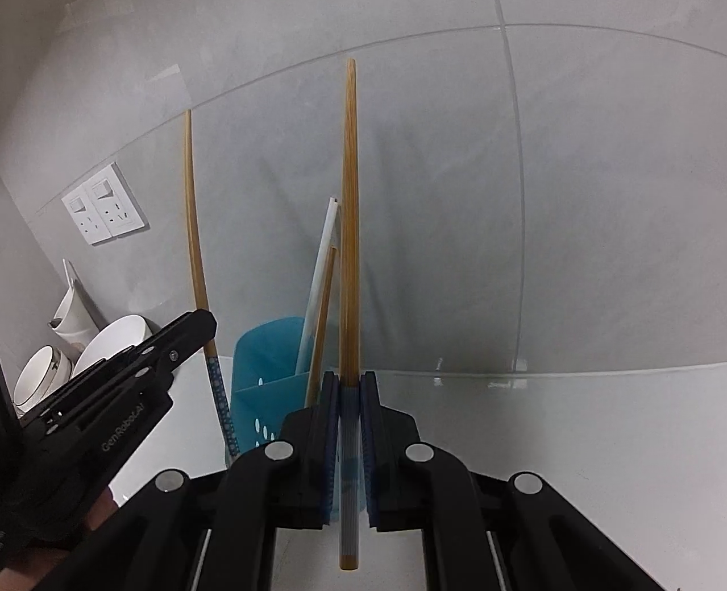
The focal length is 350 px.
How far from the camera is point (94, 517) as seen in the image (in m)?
0.096

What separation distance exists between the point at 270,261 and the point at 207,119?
15.1cm

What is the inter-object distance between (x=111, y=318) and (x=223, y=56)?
1.897 ft

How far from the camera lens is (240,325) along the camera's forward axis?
1.409ft

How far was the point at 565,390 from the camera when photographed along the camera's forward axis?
0.323 m

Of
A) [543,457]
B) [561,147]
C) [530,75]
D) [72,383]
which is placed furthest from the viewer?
[543,457]

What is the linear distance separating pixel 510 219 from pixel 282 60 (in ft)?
0.658

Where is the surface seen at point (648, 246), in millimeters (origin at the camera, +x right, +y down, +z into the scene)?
(232, -40, 212)

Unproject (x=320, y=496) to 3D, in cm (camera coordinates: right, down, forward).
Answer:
(-0.9, 4.5, 6.9)

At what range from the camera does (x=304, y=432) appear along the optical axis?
0.298 feet

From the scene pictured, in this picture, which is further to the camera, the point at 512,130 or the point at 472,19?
the point at 512,130

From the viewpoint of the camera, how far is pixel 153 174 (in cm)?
29.3

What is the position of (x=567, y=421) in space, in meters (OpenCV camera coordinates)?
(0.210, 0.127, 0.298)

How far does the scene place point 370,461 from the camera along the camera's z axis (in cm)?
7.9

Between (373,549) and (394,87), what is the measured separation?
372mm

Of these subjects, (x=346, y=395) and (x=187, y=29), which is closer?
(x=346, y=395)

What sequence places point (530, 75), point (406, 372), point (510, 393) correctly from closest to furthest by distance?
point (530, 75) < point (510, 393) < point (406, 372)

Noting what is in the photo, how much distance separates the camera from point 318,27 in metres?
0.177

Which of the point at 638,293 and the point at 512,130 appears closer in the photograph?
the point at 512,130

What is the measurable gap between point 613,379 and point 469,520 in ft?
1.194

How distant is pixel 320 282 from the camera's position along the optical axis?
0.281 m

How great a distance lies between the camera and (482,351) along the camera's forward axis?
346 millimetres

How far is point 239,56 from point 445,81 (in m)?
0.147
